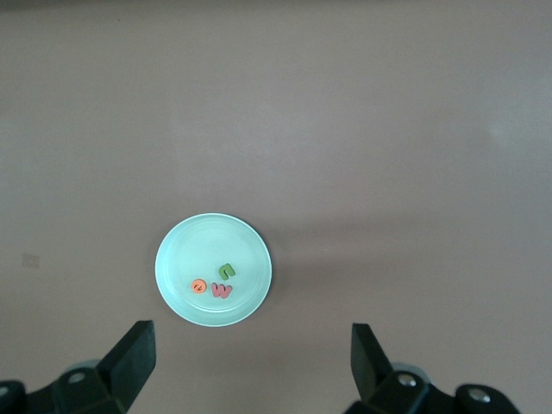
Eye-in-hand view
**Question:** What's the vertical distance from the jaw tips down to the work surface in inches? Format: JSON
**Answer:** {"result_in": 16.5}

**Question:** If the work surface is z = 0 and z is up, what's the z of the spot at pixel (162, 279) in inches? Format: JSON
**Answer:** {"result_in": 0.7}

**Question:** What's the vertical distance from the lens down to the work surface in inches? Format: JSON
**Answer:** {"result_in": 22.7}

